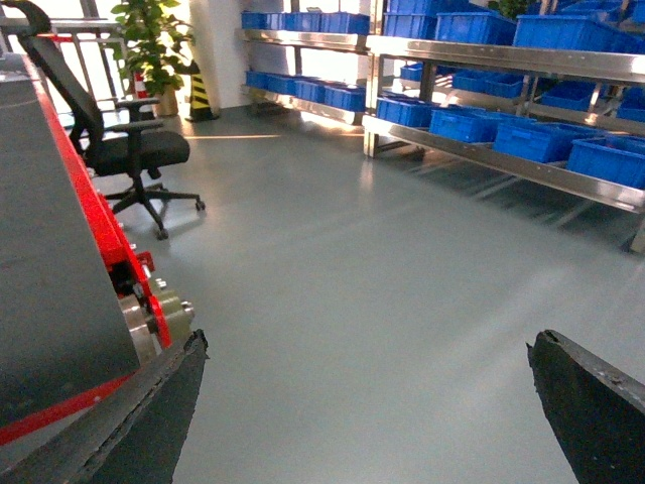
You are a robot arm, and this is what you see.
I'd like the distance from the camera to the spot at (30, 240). 23.1 inches
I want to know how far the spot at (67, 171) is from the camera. 32.8 inches
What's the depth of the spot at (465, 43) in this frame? 90.6 inches
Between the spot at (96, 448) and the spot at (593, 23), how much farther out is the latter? 73.0 inches
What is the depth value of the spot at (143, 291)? 20.1 inches
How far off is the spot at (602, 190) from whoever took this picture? 78.3 inches
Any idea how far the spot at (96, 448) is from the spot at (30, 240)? 26.0 inches
